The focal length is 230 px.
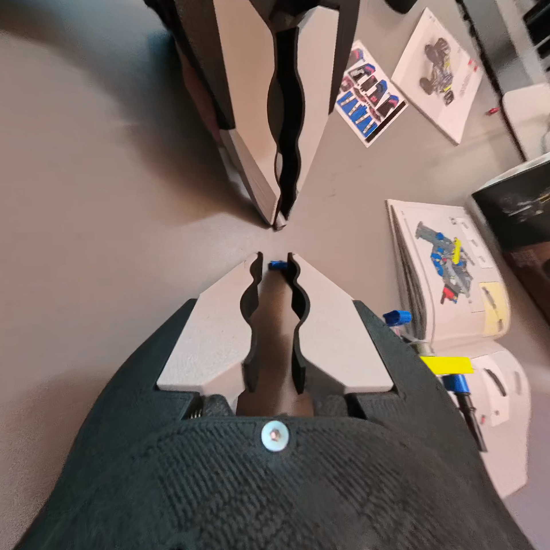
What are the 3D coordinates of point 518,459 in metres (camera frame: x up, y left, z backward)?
(-0.162, -0.213, -0.202)

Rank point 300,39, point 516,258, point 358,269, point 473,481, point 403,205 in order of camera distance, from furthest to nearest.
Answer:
point 516,258
point 403,205
point 358,269
point 300,39
point 473,481

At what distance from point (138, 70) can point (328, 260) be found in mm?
176

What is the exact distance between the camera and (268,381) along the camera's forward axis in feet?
0.477

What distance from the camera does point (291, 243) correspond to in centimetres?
16.6

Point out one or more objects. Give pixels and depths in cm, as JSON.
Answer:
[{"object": "small blue pin", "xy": [277, 265], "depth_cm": 15.5}]

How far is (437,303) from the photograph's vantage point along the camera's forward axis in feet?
0.592

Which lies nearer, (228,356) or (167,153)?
(228,356)

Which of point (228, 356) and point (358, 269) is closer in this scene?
point (228, 356)

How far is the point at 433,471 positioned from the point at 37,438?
156 mm

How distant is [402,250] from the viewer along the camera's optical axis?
7.67 inches

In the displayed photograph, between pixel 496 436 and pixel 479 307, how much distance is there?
4.14 inches

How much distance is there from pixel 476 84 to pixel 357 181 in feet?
0.796

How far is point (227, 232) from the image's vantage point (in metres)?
0.151

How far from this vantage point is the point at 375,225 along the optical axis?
196 mm

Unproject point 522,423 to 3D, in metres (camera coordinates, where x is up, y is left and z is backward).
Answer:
(-0.128, -0.213, -0.199)

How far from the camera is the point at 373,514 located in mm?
40

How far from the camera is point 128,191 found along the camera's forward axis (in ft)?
0.440
